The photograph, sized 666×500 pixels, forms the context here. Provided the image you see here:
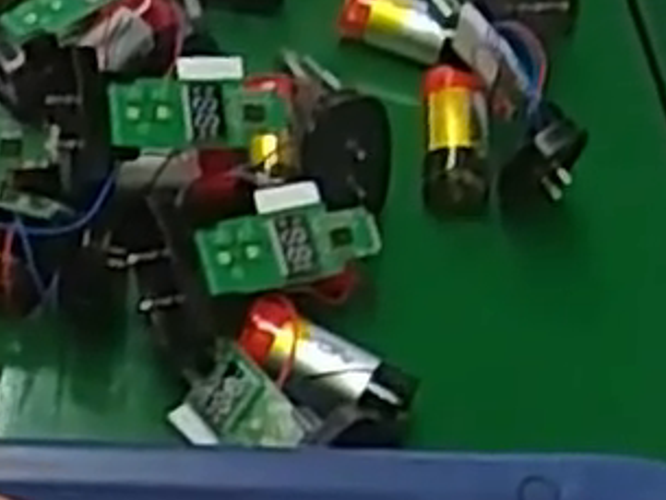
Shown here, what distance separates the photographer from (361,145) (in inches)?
12.79

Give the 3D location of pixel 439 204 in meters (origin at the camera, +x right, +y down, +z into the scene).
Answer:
(0.025, -0.011, 0.347)

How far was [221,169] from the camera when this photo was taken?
0.32m

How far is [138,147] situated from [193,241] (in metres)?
0.03

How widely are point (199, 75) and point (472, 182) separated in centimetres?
6.9

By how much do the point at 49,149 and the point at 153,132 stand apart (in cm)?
2.3

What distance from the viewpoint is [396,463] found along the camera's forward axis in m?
0.27

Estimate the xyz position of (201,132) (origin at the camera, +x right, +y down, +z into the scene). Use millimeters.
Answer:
(-28, -26, 318)

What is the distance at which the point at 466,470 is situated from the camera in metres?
0.27

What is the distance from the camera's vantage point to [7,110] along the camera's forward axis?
311 mm

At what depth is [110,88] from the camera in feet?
1.01

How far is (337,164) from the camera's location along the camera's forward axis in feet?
1.07

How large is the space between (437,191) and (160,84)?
0.07m

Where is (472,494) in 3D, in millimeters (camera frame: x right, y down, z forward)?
(24, 43, 267)

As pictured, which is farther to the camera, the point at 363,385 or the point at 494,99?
the point at 494,99

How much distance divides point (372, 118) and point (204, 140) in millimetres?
37

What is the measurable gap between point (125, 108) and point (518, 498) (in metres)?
0.11

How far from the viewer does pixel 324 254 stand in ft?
1.02

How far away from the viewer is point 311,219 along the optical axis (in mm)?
312
